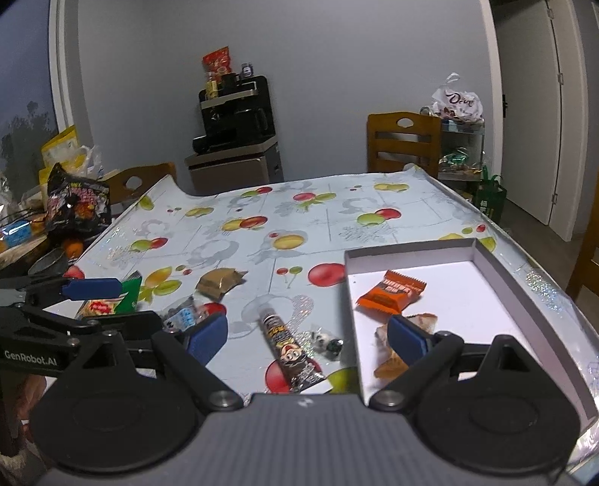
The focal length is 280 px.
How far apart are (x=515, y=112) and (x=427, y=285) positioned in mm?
2706

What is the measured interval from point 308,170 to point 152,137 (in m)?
1.053

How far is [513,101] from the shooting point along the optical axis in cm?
180.1

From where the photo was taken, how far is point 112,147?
1.172 m

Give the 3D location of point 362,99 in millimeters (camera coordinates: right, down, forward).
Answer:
(336, -781, 1349)

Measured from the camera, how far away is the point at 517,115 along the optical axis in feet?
5.947

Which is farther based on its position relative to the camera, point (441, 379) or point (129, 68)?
point (129, 68)

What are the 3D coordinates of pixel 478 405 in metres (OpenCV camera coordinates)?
(0.039, 0.036, 0.045)

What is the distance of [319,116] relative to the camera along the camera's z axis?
4.694ft

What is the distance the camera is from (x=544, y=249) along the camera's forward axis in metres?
1.504

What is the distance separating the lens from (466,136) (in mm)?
1253

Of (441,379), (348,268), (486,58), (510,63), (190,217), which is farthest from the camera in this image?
(510,63)

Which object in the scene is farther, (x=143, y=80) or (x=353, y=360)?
(x=143, y=80)

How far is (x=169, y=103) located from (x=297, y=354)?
5.778ft

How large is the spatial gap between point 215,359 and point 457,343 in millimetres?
268

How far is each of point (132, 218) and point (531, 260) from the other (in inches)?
32.27

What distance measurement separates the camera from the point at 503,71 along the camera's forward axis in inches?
69.58

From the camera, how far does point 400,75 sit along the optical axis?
1.250 m

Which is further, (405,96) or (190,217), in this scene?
(405,96)

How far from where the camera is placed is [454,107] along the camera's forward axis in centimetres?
109.5

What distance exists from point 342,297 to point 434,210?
30.6 cm

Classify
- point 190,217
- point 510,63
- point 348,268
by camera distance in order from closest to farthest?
point 348,268, point 190,217, point 510,63

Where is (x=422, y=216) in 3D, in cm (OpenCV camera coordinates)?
(23.6, -5.2, 50.4)
